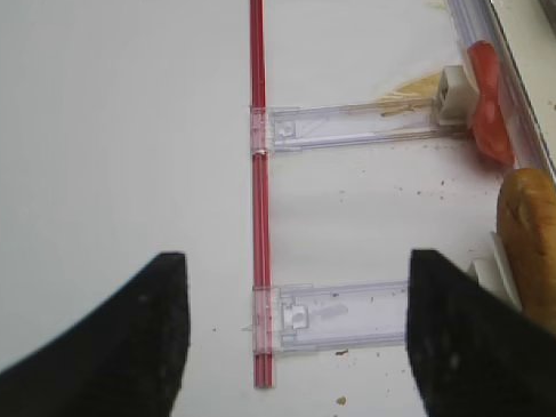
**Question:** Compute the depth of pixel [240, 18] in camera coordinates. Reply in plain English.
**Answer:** 425 mm.

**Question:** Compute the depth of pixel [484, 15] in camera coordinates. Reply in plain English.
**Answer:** 405 mm.

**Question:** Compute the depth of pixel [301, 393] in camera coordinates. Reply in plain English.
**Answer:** 301 mm.

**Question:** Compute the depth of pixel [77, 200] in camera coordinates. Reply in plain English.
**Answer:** 360 mm.

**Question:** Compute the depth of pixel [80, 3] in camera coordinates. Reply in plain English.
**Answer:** 443 mm.

